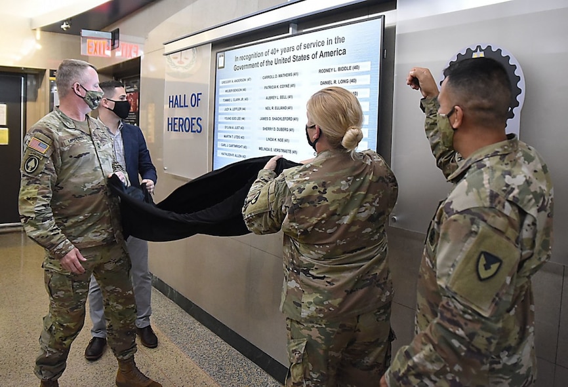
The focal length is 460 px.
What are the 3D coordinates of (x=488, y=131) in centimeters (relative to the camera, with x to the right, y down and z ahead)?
(53, -16, 120)

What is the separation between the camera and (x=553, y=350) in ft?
5.15

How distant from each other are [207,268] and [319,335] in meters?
2.04

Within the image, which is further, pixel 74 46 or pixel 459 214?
pixel 74 46

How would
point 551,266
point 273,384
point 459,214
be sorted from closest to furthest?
point 459,214 < point 551,266 < point 273,384

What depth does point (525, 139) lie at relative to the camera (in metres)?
1.60

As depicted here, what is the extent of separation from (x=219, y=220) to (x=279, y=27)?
4.06 ft

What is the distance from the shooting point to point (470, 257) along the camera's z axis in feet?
3.46

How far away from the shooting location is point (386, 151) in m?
2.10

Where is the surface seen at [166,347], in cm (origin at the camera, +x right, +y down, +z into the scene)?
(-81, 105, 316)

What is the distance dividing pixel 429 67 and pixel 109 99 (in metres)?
1.97

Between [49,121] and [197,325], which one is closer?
[49,121]

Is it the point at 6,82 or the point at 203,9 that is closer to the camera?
the point at 203,9

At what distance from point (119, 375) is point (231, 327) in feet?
2.92

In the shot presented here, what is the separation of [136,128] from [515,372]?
271cm

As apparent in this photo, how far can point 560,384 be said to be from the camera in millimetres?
1560

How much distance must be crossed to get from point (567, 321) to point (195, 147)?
2736 millimetres

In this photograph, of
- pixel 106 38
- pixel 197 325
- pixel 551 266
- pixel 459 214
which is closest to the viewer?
pixel 459 214

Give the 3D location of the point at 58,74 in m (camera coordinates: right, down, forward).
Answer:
(-1.14, -0.60, 2.33)

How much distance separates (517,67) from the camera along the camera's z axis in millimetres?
1581

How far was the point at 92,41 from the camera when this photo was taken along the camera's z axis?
16.9ft

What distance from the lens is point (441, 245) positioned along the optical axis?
3.70 ft

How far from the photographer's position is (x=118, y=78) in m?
5.70
